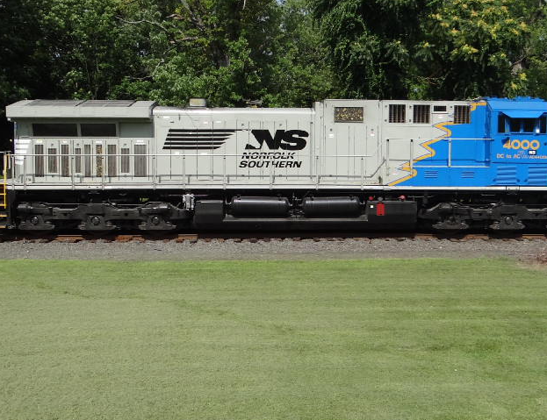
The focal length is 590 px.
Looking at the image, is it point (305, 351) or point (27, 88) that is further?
point (27, 88)

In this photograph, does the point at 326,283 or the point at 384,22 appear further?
the point at 384,22

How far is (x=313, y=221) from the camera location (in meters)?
15.4

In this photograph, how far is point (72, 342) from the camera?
7983 millimetres

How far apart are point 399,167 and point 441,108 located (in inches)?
75.8

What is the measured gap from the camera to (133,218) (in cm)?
1581

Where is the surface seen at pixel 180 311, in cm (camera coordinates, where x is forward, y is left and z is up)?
(928, 141, -155)

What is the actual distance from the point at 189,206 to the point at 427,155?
6391 millimetres

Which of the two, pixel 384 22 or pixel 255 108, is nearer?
pixel 255 108

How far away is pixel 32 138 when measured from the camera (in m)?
15.9

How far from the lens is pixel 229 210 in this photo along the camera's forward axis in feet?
51.3

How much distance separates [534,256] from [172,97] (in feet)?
50.0

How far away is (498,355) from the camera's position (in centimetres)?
725

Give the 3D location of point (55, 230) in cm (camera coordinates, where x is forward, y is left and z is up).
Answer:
(1626, 576, -51)

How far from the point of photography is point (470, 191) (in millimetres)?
15274

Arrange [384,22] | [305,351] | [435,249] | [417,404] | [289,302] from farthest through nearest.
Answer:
[384,22], [435,249], [289,302], [305,351], [417,404]

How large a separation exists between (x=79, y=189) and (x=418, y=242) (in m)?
8.78

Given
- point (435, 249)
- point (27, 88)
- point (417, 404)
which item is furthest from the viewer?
point (27, 88)

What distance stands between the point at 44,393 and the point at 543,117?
13.3 metres

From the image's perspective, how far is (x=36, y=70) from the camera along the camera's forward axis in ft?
84.9

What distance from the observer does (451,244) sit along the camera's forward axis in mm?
14533

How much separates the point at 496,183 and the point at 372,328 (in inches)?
332

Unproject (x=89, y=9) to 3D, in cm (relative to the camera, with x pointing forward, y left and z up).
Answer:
(2610, 805, 883)
